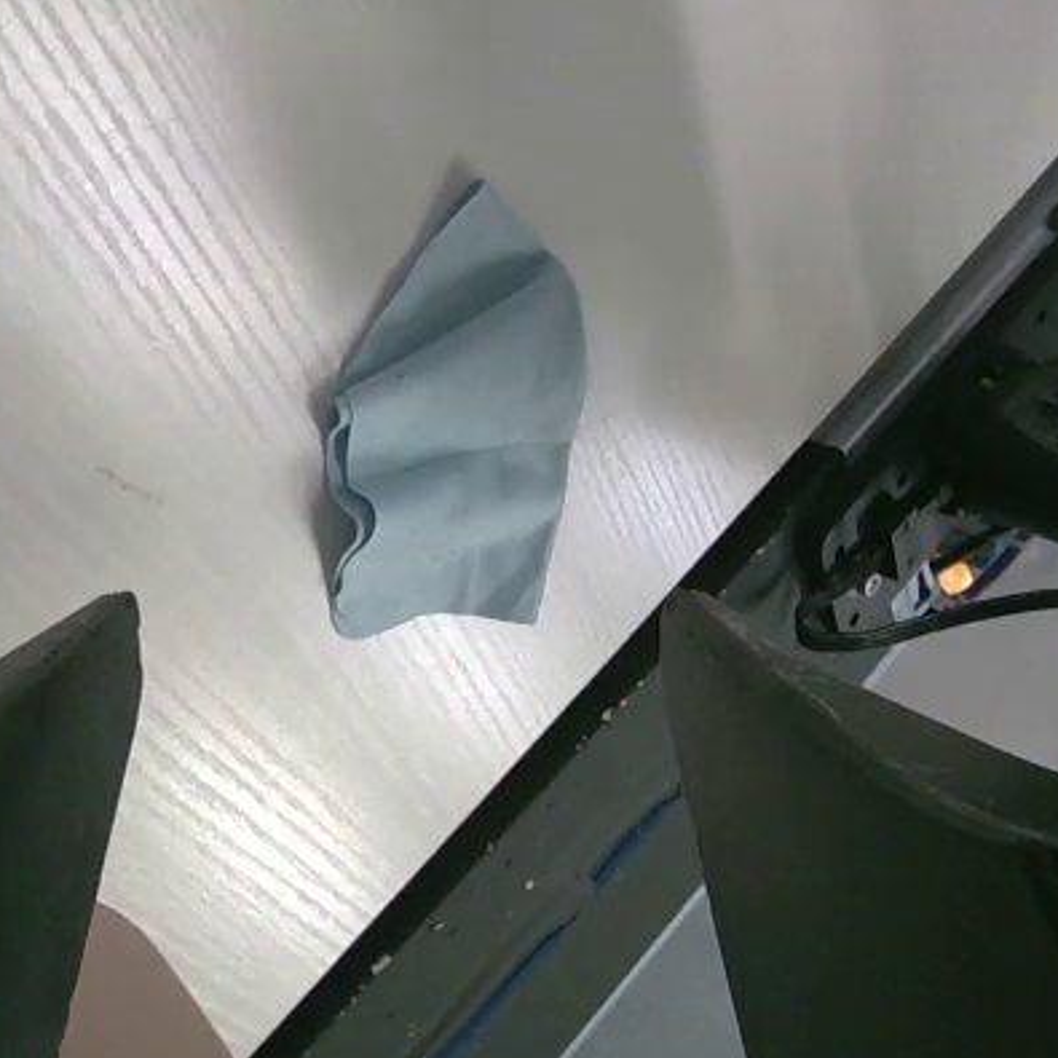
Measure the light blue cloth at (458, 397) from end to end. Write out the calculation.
Physical size ≈ 10.7 cm
Edge pixels: (416, 616), (497, 195)
Size in the image = √((497 − 416)² + (616 − 195)²) = 429 px
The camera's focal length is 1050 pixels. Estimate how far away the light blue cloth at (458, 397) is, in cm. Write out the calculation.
Distance from the camera = focal length × physical size ÷ size in the image = 1050 × 10.7 ÷ 429 = 26.2 cm
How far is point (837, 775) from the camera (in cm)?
8.8
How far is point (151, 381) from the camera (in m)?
0.209
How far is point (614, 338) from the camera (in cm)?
28.7
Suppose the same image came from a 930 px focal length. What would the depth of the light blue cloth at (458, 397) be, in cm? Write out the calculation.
Distance from the camera = focal length × physical size ÷ size in the image = 930 × 10.7 ÷ 429 = 23.2 cm
